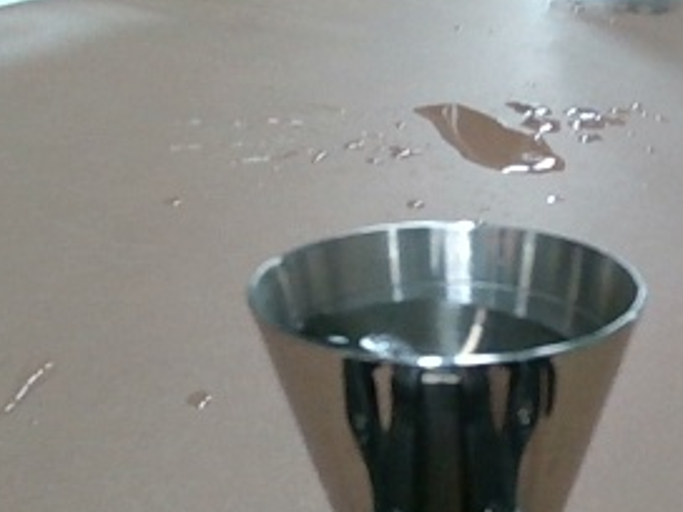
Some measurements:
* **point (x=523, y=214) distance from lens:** 49 cm.
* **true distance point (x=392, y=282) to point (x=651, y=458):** 20 cm.
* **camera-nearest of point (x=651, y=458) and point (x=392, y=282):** Point (x=392, y=282).
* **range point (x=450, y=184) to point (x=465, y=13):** 53 cm.
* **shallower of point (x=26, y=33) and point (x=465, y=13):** Point (x=26, y=33).
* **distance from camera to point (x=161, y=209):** 47 cm.
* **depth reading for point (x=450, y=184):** 53 cm.
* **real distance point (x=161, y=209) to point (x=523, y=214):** 18 cm.
